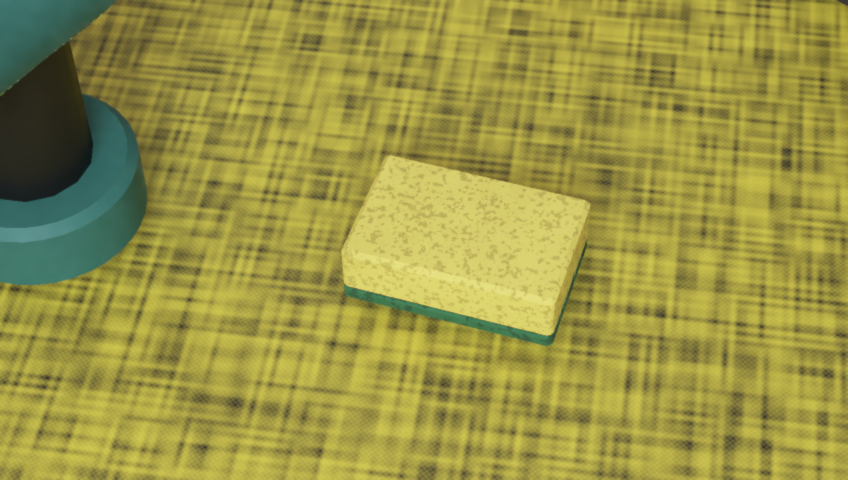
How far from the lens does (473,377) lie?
0.685m

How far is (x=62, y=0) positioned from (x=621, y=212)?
0.250 metres

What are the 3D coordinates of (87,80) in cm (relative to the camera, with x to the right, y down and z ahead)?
(-15.4, -7.3, 79.7)

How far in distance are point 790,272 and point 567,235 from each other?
0.320 feet

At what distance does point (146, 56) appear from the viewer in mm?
806

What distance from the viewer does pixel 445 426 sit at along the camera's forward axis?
2.197ft

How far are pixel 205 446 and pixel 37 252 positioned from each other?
0.108 metres

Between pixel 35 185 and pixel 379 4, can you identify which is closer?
pixel 35 185

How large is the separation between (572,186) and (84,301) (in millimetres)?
211

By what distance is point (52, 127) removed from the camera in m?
0.680

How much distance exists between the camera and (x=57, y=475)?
65.8cm

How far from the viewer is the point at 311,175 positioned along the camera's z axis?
2.480 feet

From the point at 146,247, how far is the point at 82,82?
107 mm

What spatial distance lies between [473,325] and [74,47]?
0.248 metres

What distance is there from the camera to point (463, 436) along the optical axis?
2.187 ft

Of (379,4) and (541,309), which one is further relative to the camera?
(379,4)

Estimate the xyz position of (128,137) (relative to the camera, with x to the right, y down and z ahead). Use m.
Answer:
(-0.123, -0.043, 0.725)

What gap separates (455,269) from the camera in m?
0.683

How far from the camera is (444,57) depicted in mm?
803

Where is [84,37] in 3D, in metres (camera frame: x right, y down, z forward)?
(-0.159, -0.095, 0.815)
